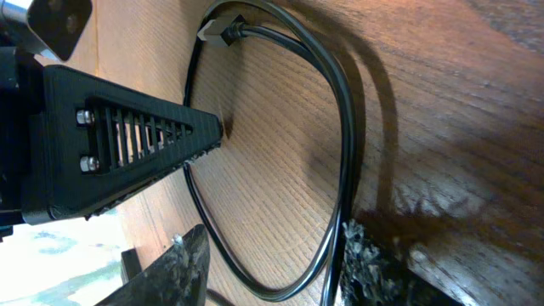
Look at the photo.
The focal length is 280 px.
To aim at the smaller plug at (218,32), where should the TCP go, across and up or down in millimeters?
=> The offset is 26 mm left and 68 mm up.
After going 100 mm forward, am I still short of the smaller plug at (218,32)?
=> No
